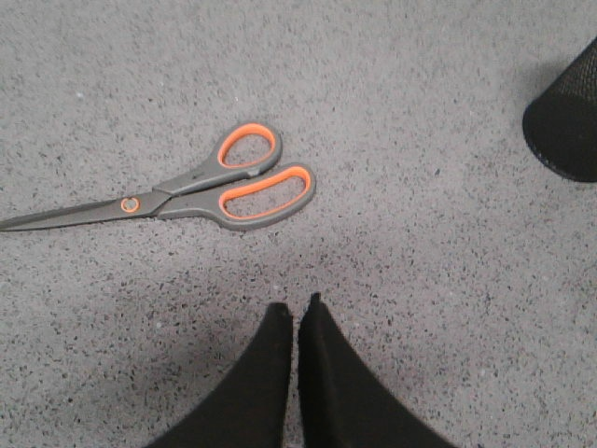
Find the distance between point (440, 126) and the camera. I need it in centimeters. Point (440, 126) sits about 35.6 cm away.
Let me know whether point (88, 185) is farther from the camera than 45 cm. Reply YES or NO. NO
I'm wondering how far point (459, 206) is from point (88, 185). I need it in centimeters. That's roughly 25.3 cm.
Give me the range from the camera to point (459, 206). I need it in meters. 0.329 m.
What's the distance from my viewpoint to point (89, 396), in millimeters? Roughly 251 mm from the viewpoint.
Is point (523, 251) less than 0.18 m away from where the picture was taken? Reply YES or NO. NO
